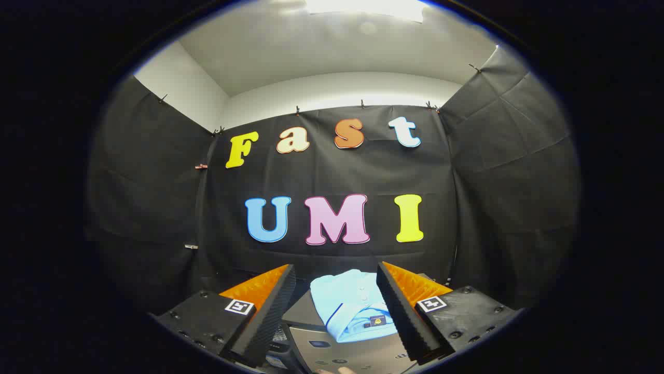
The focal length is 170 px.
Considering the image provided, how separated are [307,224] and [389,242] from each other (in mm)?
451

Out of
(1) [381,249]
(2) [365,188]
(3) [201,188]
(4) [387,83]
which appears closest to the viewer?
(1) [381,249]

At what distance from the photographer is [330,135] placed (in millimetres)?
1054

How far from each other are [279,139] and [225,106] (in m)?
1.397

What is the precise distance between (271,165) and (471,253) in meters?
1.346

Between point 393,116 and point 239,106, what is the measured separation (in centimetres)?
163.9

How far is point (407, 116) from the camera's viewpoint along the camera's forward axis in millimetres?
994

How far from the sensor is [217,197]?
1034 millimetres

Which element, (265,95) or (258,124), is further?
(265,95)

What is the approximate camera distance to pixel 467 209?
722 millimetres

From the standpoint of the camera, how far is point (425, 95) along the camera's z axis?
1.190 meters

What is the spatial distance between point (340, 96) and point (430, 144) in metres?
0.902

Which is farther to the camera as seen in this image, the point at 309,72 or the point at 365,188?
the point at 309,72

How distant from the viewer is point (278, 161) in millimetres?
1049

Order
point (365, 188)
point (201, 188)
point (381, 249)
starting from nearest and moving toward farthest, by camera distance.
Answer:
point (381, 249) → point (365, 188) → point (201, 188)

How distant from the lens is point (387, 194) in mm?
893

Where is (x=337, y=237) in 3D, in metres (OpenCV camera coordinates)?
(0.005, 0.261, 0.869)

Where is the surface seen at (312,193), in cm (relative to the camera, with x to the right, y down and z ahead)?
(-13.9, -0.3, 95.6)

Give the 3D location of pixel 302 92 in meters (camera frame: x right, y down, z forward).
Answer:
(-0.331, -1.139, 1.356)

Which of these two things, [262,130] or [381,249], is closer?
[381,249]

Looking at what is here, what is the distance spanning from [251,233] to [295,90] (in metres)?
1.550

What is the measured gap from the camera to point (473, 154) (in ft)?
2.221

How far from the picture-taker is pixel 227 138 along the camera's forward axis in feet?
3.941
